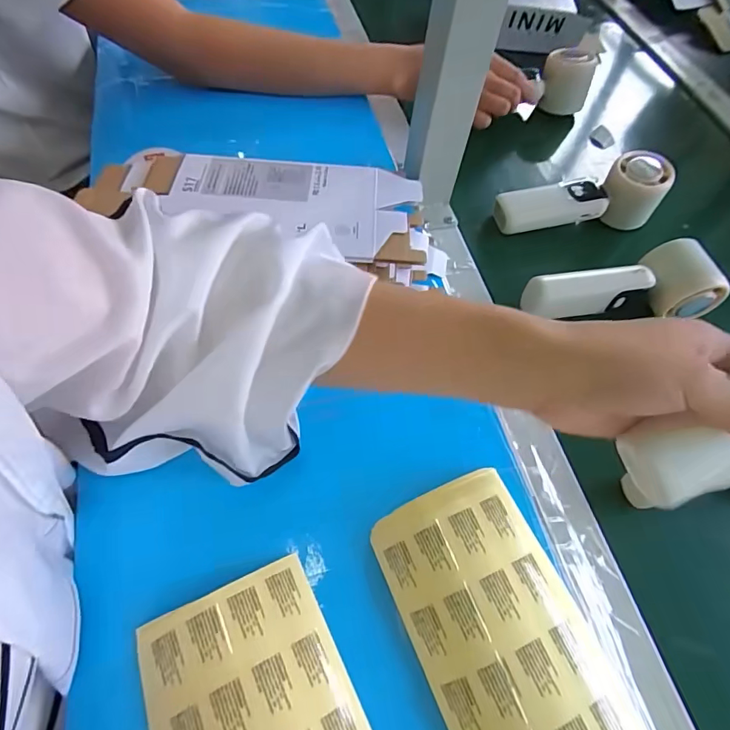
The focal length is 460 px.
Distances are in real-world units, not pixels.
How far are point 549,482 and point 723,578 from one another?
0.139 meters

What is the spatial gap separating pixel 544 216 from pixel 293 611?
1.348ft

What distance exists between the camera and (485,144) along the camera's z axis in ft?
2.129

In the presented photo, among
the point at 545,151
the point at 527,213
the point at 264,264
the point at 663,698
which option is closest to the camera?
the point at 264,264

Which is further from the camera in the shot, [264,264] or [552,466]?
[552,466]

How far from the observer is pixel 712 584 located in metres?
0.329

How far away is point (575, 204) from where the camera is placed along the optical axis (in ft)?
1.494

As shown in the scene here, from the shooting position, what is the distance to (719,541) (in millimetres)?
342

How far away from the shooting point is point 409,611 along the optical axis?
270 millimetres

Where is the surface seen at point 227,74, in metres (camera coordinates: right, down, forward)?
(-0.156, -0.330, 0.524)

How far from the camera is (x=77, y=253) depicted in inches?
8.07

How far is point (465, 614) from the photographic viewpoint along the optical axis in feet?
0.845

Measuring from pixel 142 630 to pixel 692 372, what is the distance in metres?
0.309

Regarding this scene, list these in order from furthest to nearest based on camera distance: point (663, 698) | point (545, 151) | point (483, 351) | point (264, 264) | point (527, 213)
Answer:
1. point (545, 151)
2. point (527, 213)
3. point (663, 698)
4. point (264, 264)
5. point (483, 351)

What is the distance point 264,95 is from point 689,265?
0.476 metres

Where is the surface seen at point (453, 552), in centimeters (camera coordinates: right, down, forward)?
(5.2, 11.0, 27.1)

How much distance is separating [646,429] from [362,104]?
18.93 inches

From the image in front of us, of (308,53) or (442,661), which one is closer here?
(442,661)

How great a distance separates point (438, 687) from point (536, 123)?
638 mm

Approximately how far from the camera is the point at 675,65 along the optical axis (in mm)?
678

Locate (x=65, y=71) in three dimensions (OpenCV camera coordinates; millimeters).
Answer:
(-356, -350, 547)

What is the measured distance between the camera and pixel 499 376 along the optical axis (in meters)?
0.229

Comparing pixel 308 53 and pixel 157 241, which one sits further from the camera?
pixel 308 53
